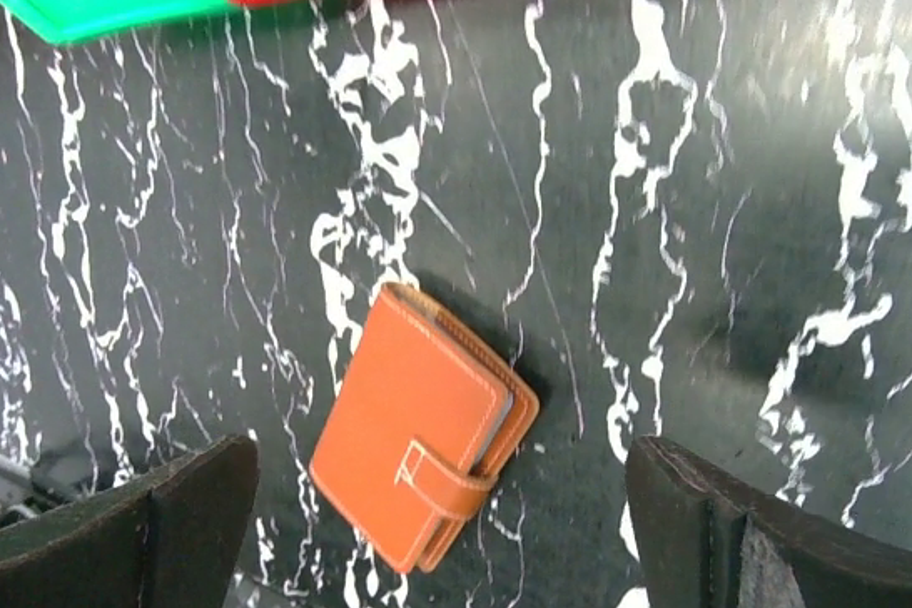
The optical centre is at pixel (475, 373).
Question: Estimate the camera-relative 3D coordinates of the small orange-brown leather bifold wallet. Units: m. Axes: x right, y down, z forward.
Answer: (-0.017, 0.015, 0.250)

